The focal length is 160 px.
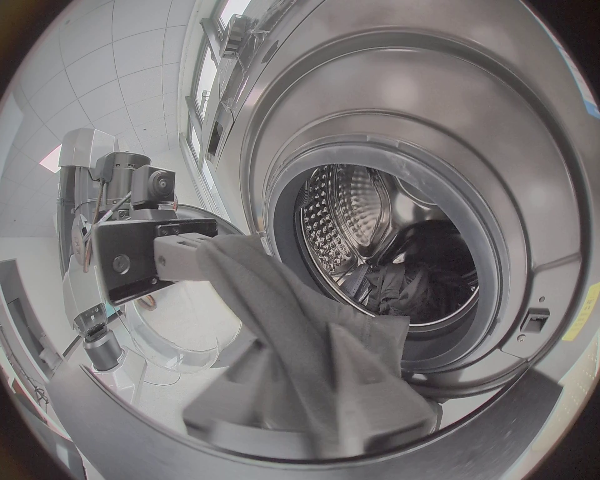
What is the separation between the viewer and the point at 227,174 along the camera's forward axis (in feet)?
0.974

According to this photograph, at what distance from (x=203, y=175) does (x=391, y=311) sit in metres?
3.797

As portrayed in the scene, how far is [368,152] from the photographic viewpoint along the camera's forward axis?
0.319 ft

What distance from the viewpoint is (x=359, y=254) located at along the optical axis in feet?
1.757

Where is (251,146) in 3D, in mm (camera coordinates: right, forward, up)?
(-67, 201, 129)

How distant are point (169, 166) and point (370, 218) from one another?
4.056 m

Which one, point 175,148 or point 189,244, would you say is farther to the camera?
point 175,148

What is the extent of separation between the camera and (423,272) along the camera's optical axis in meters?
0.242

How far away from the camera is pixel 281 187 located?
0.192 m

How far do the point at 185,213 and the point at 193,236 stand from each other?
0.234 m

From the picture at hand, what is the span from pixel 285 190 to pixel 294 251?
0.148 metres

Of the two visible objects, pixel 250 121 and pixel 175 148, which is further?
pixel 175 148

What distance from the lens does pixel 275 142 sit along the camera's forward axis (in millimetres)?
170

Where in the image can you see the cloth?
(282,313)

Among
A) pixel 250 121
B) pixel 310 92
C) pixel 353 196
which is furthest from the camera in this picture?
pixel 353 196

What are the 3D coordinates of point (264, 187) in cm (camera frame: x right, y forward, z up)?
(-5.3, 23.4, 7.8)

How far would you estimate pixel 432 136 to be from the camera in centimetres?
6.8

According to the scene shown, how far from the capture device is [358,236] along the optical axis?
19.92 inches
